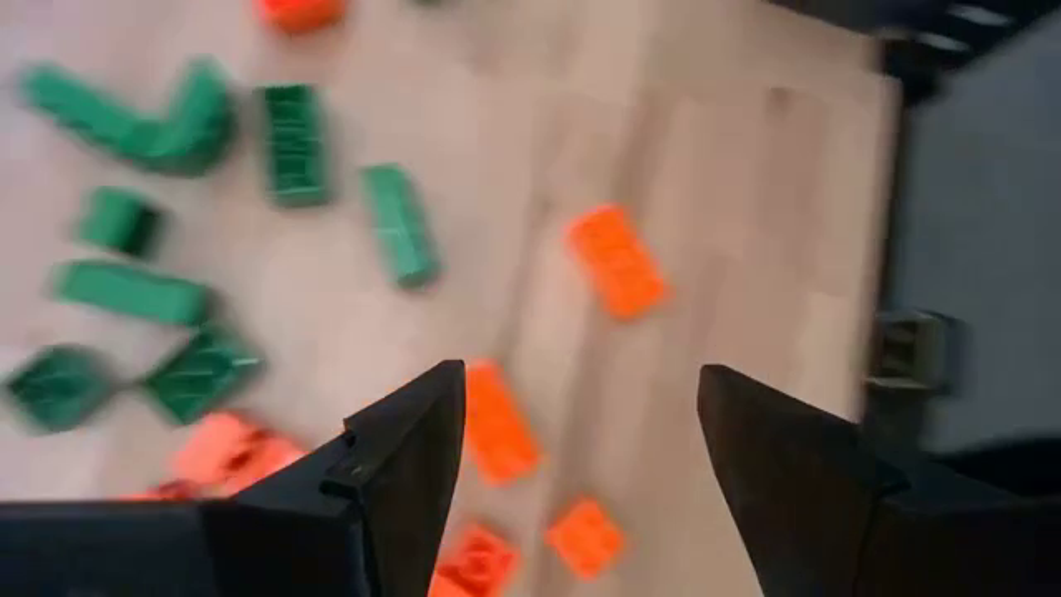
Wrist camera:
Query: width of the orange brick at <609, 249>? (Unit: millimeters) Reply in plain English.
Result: The estimated width of the orange brick at <609, 249> is 36 mm.
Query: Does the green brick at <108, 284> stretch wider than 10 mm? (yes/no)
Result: yes
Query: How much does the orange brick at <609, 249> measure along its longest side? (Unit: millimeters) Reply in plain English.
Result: Taking its longest dimension, the orange brick at <609, 249> measures about 67 mm.
